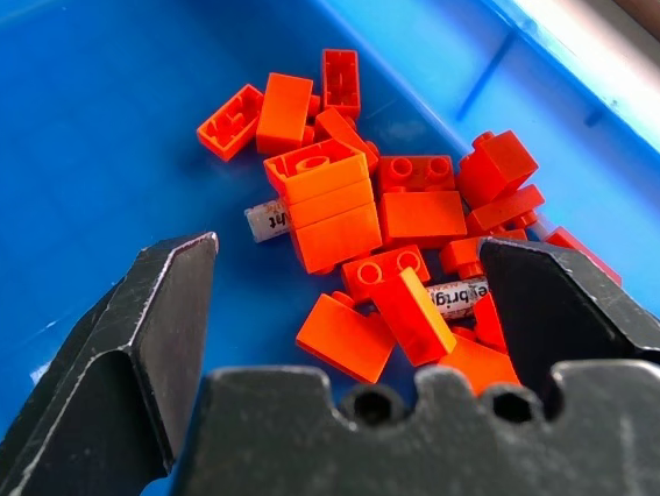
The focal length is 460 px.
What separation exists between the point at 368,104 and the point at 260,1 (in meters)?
0.076

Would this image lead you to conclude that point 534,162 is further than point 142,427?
Yes

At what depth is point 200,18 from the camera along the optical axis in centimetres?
21.1

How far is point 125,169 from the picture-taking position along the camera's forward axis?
182 mm

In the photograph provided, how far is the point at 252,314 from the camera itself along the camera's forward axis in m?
0.169

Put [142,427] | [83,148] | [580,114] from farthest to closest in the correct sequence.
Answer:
[83,148] > [580,114] > [142,427]

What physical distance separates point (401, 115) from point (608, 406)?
0.169 metres

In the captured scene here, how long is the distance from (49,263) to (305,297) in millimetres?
96

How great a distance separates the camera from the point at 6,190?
0.567ft

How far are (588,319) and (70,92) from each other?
0.681 feet

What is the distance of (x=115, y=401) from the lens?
6.0 centimetres

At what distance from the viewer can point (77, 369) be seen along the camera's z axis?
5.6 centimetres

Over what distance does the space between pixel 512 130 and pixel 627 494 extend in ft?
0.488

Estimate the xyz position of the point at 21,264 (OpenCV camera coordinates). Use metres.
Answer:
(-0.114, 0.006, 0.164)

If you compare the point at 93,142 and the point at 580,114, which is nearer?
the point at 580,114

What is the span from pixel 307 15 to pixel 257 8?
2.4 cm

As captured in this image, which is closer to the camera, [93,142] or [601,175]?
[601,175]

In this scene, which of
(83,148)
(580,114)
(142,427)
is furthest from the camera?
(83,148)

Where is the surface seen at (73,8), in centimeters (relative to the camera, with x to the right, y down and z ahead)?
(-12.0, -11.2, 20.6)

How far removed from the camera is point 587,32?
0.224 m

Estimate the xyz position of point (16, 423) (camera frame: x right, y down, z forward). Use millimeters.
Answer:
(-37, 21, 53)

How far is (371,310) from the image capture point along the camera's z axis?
168 mm

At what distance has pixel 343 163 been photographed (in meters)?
0.160
